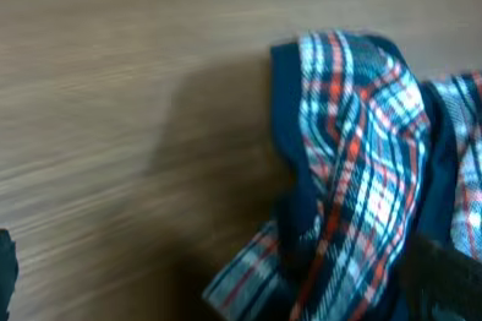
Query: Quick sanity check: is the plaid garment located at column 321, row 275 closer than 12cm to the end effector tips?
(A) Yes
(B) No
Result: (A) Yes
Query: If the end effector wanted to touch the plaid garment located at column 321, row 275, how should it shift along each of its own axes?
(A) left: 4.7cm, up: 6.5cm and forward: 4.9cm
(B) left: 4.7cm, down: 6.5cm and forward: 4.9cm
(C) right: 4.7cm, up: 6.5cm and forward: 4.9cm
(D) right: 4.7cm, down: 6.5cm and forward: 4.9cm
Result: (D) right: 4.7cm, down: 6.5cm and forward: 4.9cm
